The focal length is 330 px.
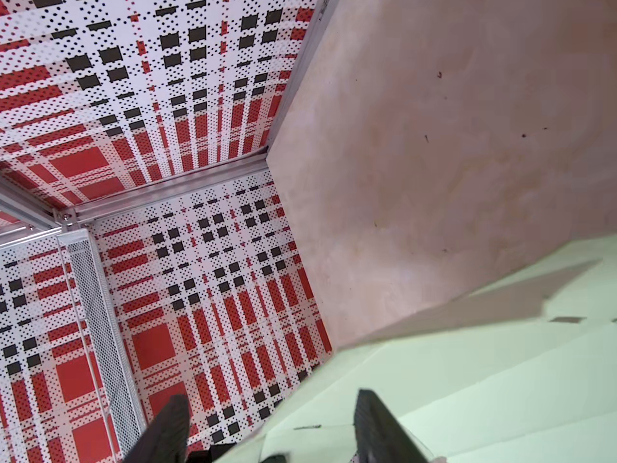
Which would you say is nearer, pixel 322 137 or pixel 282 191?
pixel 322 137

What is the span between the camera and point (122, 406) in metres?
0.554

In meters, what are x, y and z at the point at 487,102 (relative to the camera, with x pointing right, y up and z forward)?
(0.119, 0.082, 0.238)

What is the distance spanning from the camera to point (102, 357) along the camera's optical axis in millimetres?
561

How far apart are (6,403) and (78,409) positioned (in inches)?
4.94

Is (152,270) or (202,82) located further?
(152,270)

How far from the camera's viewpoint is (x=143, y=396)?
0.606 m

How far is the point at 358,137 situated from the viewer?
38.0cm

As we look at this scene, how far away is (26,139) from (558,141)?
0.544 metres

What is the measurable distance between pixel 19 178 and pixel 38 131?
121 mm

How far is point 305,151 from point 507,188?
322 millimetres

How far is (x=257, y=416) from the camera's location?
668 millimetres

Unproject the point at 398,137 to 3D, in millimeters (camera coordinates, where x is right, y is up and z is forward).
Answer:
(83, 84, 324)

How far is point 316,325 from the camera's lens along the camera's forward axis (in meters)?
0.745

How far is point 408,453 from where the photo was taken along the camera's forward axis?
74mm

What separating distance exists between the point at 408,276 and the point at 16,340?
0.702 meters

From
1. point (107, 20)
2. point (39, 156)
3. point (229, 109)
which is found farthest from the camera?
point (229, 109)

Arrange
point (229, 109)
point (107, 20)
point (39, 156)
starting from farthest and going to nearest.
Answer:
point (229, 109)
point (39, 156)
point (107, 20)

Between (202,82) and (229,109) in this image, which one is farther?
(229,109)

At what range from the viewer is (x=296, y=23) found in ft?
1.442

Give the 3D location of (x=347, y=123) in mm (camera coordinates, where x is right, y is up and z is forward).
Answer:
(43, 119, 394)

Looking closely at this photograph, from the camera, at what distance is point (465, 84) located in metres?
0.248

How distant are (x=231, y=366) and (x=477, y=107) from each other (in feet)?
2.022
